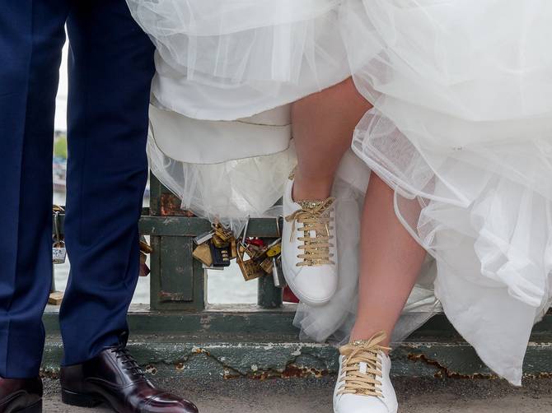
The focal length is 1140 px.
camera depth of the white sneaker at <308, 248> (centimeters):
216.8
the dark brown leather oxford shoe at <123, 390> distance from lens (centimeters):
202.2
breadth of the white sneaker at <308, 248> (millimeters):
98
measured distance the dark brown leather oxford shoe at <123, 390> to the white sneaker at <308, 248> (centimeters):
44.6
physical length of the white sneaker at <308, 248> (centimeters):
24.3
